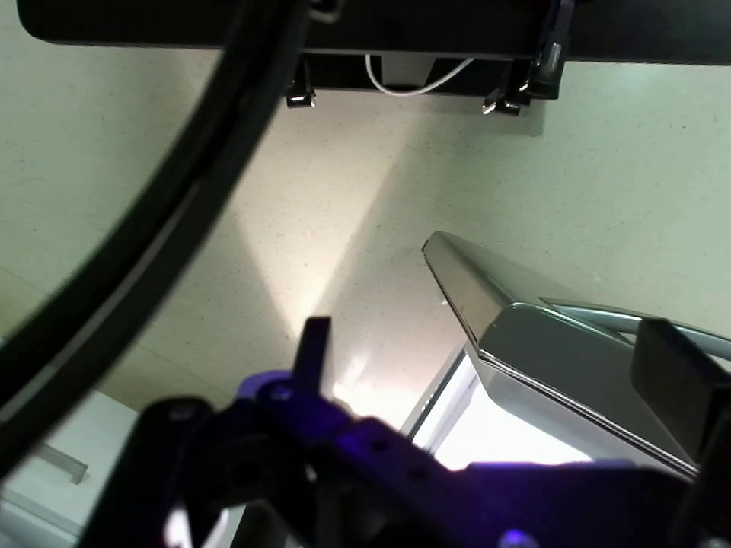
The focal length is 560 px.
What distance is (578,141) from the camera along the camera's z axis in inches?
44.59

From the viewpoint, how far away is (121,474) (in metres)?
0.092

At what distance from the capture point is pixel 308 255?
1186mm

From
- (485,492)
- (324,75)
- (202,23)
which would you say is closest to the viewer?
(485,492)

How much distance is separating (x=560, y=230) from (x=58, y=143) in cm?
104.9

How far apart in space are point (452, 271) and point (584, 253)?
0.603m

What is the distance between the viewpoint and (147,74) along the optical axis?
1.114 metres

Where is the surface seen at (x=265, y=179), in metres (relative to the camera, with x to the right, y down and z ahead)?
(-0.205, -0.195, 1.152)

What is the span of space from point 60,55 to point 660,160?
1.220m

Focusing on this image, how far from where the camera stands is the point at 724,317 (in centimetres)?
120.5

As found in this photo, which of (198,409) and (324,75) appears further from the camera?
(324,75)

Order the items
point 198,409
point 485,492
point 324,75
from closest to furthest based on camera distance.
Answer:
point 485,492 < point 198,409 < point 324,75

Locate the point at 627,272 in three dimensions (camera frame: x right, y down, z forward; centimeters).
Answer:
(56.1, -0.3, 118.9)

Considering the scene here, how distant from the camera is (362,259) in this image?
1.187 metres

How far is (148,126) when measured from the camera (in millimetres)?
1136

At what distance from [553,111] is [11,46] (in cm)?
107.6

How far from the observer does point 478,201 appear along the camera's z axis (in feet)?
3.807

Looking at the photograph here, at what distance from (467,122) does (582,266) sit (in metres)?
0.395

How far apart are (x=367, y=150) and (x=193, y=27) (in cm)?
74.6

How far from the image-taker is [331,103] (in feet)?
3.666

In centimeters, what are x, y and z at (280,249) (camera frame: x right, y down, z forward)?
(-17.9, -5.2, 118.5)

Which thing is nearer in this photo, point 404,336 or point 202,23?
point 202,23

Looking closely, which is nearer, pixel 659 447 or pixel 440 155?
pixel 659 447
